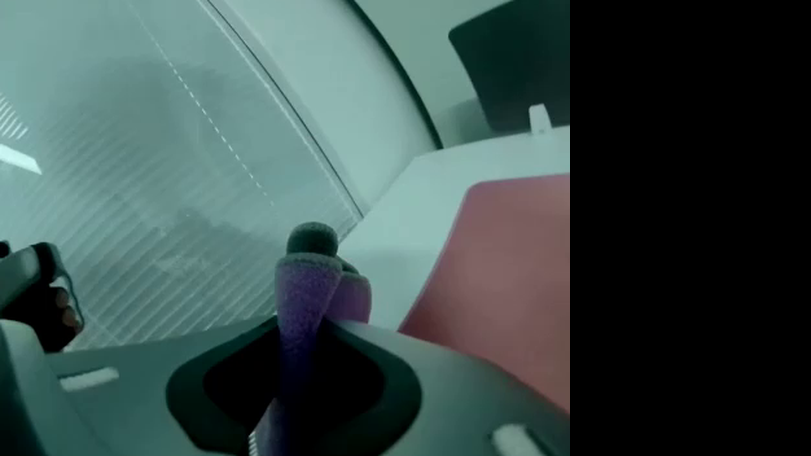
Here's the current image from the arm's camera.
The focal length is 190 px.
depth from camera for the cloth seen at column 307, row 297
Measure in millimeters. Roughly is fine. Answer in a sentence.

The depth is 90 millimetres.

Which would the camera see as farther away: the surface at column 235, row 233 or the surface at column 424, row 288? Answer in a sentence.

The more distant is the surface at column 235, row 233.

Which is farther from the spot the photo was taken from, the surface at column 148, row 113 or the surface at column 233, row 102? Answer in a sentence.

It's the surface at column 233, row 102.

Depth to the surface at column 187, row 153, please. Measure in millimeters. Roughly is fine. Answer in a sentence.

The surface at column 187, row 153 sits about 333 millimetres away.

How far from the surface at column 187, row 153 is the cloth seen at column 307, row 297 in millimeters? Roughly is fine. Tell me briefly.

Looks like 352 millimetres.

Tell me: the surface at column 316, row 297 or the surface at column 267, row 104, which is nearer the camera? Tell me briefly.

Closer: the surface at column 316, row 297

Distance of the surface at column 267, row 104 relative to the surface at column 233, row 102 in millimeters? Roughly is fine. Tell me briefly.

73 millimetres or so.

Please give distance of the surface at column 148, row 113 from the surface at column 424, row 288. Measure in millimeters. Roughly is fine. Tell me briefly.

approx 519 millimetres

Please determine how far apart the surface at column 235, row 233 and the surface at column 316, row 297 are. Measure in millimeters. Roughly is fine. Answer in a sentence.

I'd say 307 millimetres.

